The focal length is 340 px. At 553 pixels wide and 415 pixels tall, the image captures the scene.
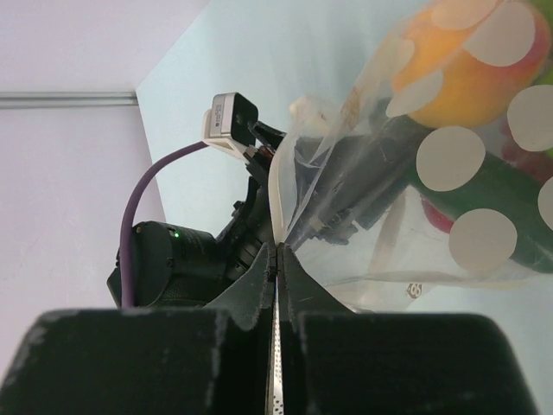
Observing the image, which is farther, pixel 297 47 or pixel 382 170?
pixel 297 47

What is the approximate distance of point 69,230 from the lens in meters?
0.808

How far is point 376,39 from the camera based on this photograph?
0.350m

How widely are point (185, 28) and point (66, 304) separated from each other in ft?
2.243

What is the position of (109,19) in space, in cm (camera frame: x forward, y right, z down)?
(53.5, -26.9, -30.5)

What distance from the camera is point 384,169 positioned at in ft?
0.754

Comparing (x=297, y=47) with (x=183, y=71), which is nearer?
(x=297, y=47)

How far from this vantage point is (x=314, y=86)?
42.4cm

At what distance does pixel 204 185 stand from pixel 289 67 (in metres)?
0.332

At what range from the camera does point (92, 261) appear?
2.733ft

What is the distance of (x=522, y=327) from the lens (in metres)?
0.304

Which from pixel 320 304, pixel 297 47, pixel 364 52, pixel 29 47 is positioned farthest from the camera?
pixel 29 47

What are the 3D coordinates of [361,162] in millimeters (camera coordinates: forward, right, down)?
(235, 62, -32)

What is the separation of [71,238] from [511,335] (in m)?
0.885

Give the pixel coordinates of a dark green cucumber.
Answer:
(492,199)

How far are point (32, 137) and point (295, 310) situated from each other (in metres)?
0.926

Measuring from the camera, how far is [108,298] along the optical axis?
33.40 inches

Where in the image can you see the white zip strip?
[278,185]

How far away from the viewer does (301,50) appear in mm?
429
